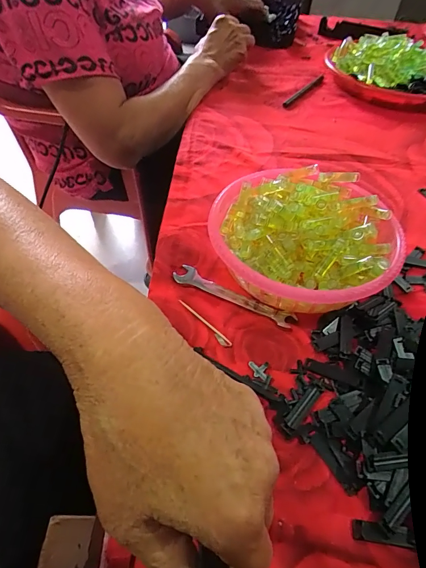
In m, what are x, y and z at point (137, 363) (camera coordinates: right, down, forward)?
(-0.030, 0.032, 0.147)

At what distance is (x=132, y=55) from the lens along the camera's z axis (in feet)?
1.753

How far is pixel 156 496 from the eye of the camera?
0.145m

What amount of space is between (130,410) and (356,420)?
18.2 cm

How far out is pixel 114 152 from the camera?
0.507 meters

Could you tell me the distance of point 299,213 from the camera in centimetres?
34.3

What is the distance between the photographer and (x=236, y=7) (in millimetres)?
716

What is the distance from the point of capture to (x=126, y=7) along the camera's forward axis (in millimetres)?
524

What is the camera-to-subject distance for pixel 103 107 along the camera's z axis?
0.470 metres

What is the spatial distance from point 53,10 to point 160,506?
0.514 meters

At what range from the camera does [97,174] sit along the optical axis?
0.623 m

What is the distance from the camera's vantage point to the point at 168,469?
0.145 metres

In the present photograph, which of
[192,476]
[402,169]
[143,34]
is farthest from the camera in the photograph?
[143,34]

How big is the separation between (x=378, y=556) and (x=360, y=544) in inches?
0.41

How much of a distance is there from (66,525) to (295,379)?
0.608ft

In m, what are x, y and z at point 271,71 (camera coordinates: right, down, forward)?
(0.105, -0.382, 0.661)

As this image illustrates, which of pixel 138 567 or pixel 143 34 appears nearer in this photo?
pixel 138 567

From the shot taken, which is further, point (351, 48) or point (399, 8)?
point (399, 8)

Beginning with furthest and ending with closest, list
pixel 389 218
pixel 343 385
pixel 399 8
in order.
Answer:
pixel 399 8 > pixel 389 218 > pixel 343 385

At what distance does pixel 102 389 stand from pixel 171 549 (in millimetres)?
81

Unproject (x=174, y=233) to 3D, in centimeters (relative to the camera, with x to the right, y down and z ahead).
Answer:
(-4.0, -5.2, 38.5)

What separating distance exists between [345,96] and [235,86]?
0.601 ft

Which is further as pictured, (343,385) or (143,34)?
(143,34)
